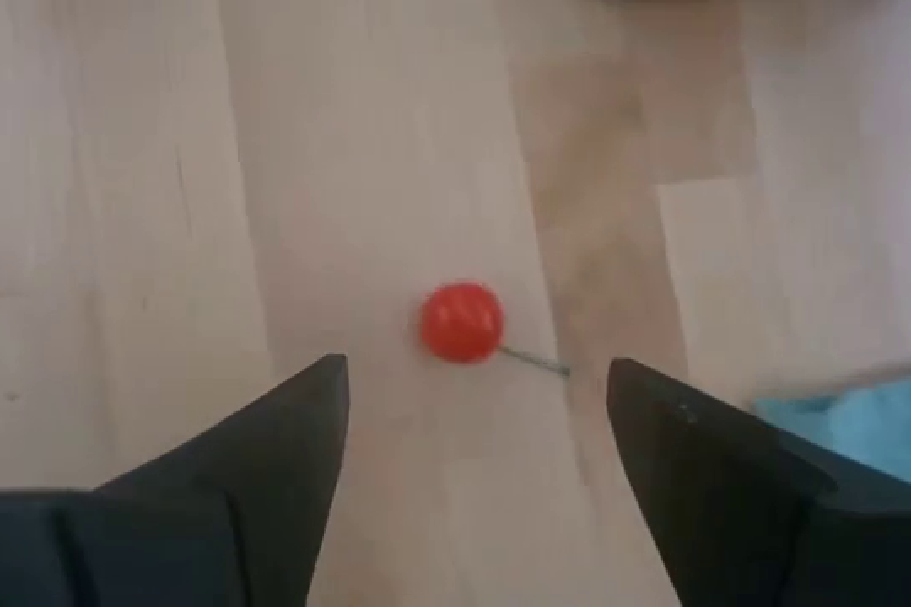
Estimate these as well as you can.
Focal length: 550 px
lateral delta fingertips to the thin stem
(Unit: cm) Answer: right: 2.7
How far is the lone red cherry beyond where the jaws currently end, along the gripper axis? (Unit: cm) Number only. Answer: 6.0
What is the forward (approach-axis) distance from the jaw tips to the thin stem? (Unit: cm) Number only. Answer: 6.9
